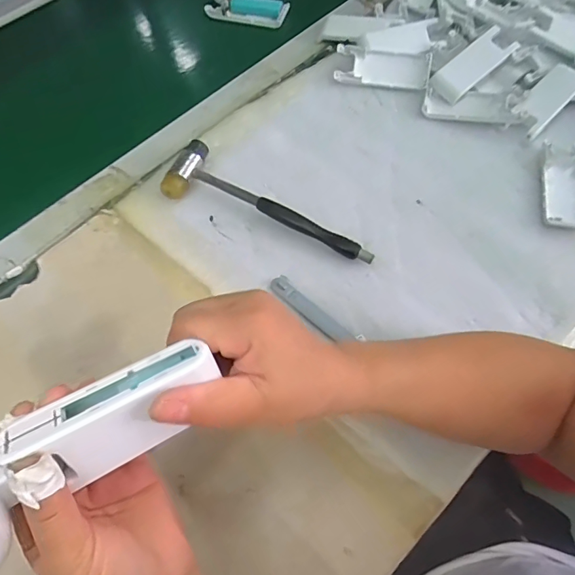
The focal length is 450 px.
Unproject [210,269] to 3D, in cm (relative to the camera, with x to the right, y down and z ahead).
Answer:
(-7.2, -1.7, 42.0)

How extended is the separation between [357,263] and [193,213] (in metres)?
0.17

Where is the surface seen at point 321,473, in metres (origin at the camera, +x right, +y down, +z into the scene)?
(0.026, 0.143, 0.345)

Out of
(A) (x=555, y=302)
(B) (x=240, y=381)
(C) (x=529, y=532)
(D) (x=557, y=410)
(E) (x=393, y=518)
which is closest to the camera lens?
(B) (x=240, y=381)

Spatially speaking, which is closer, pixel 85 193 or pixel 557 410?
pixel 557 410

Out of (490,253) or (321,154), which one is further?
(321,154)

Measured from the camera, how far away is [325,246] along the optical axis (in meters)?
0.41

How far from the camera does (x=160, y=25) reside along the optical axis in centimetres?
61.3

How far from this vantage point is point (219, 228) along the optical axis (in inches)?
17.22

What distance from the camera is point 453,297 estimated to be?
0.40 meters

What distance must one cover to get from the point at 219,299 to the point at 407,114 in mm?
352

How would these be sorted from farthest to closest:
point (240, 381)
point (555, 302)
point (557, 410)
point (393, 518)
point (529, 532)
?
point (529, 532) → point (555, 302) → point (393, 518) → point (557, 410) → point (240, 381)

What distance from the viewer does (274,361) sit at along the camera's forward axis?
22.9 centimetres

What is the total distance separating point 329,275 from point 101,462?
24.9 cm

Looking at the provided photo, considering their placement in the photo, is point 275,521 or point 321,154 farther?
point 321,154

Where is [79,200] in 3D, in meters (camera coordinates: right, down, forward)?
(-0.210, -0.088, 0.454)

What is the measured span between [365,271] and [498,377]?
15.4 centimetres

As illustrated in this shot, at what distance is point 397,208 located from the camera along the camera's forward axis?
0.44 meters

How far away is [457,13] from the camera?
515mm

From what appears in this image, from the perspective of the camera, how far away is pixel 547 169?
0.45m

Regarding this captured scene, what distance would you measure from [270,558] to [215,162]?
363 mm

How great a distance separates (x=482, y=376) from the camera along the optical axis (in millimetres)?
294

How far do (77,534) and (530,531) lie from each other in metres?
0.43
